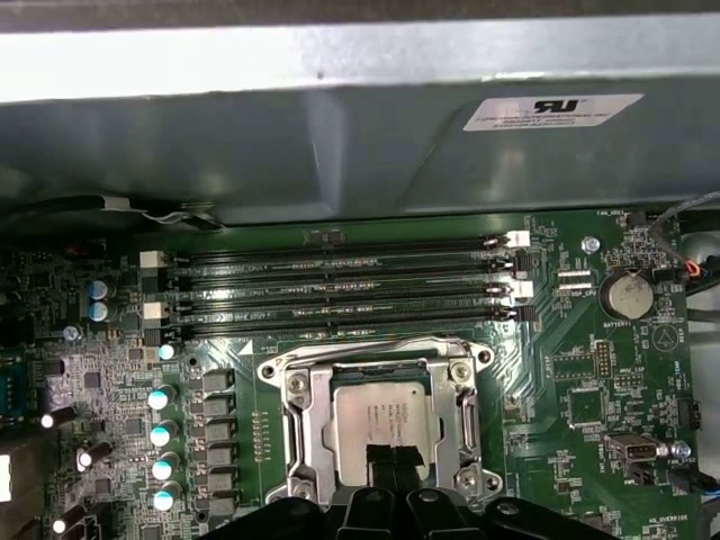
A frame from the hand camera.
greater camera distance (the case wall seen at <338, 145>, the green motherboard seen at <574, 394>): green motherboard
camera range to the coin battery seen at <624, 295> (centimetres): 19.4
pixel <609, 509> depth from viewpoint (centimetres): 19.7
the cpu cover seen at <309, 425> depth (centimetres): 18.6
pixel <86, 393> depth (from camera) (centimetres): 18.8
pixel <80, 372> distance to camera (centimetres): 18.8
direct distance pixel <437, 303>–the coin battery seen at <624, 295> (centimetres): 8.3
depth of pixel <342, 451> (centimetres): 18.5
